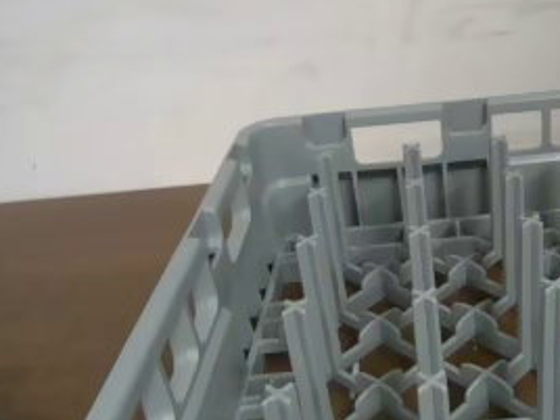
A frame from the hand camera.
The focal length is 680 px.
Checking the spot at (126, 228) against the spot at (329, 241), the farther from the camera turns out to be the spot at (126, 228).
distance from the spot at (550, 111) to the spot at (67, 356) is roughly 0.373 m
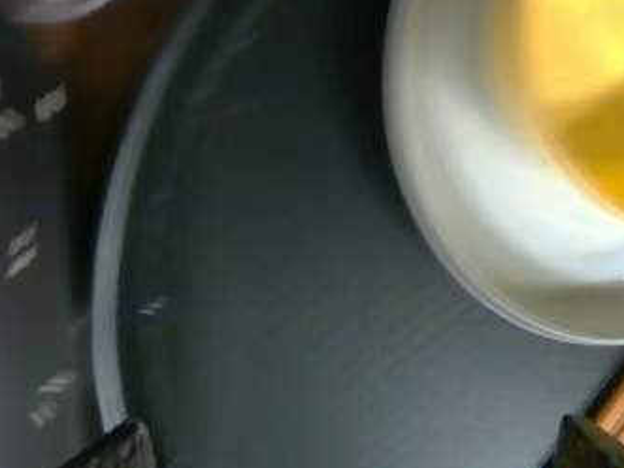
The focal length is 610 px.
distance from the spot at (123, 33) to the spot at (38, 229) is roughly 0.064 m
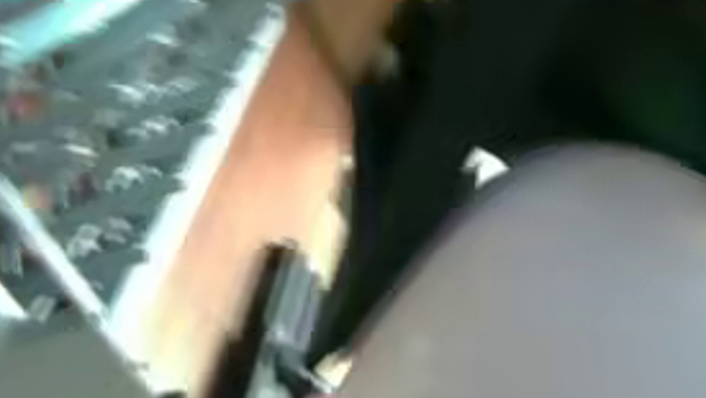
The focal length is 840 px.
distance from the spot at (80, 201) to the spot at (306, 93) is roughly 0.408 m
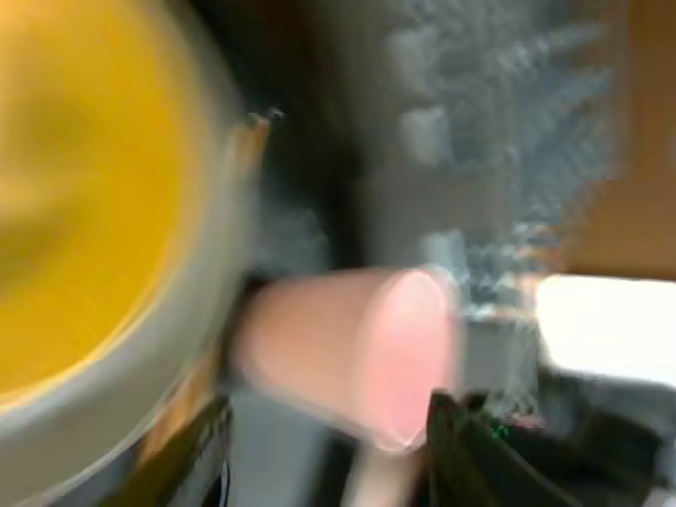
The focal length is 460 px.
distance from the spot at (587, 75) to the spot at (199, 38) is roughly 0.576 m
